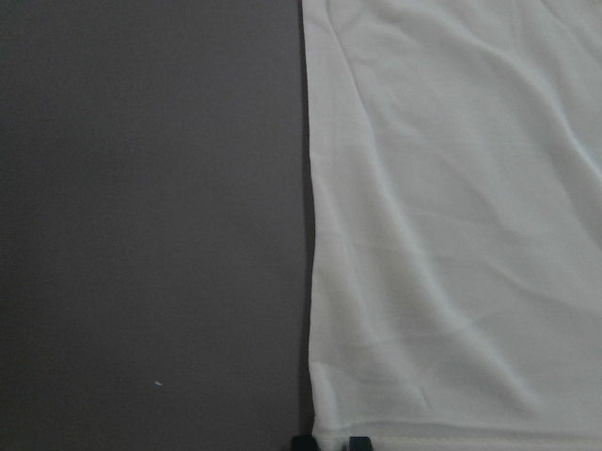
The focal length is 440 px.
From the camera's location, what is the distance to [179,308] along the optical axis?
0.16 meters

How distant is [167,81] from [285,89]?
0.156 ft

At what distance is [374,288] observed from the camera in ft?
0.56

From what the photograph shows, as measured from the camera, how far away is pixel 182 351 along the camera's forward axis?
0.522 feet

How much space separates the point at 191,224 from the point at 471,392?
0.413ft

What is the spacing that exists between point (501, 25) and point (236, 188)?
0.462 feet

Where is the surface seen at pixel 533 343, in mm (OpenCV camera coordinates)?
(94, 47, 177)

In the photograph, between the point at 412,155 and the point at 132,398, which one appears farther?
the point at 412,155

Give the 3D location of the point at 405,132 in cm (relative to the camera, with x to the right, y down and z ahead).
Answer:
(4.4, -4.0, 18.6)

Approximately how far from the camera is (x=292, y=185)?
17.5cm

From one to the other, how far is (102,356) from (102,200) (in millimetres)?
57

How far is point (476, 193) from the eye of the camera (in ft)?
0.61

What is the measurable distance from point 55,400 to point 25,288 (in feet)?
0.13

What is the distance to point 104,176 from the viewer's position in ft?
0.55

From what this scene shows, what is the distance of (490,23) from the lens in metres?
0.20

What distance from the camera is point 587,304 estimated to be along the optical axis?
0.601 ft

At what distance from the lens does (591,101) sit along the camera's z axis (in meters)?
0.20

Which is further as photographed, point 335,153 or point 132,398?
point 335,153

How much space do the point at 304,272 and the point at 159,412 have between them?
0.07 metres

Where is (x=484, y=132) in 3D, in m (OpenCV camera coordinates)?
(0.080, -0.042, 0.190)

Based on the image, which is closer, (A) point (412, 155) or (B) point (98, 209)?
(B) point (98, 209)
